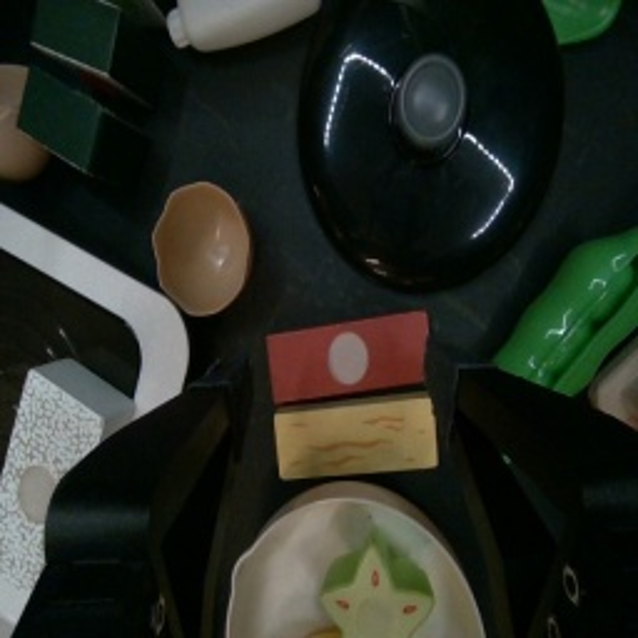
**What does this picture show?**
A robot gripper's black jaws reach over a dark surface scattered with toy food pieces, blocks and a shiny black lid.

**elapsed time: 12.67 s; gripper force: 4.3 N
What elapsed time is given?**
The elapsed time is 12.67 s.

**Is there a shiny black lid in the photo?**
Yes, there is.

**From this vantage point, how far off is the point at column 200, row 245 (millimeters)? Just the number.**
188

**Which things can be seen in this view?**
There is a black lid, a brown eggshell-like half, a red and yellow block piece, a green pea pod, a star-shaped green fruit slice in a pale bowl, dark green blocks and a speckled white block.

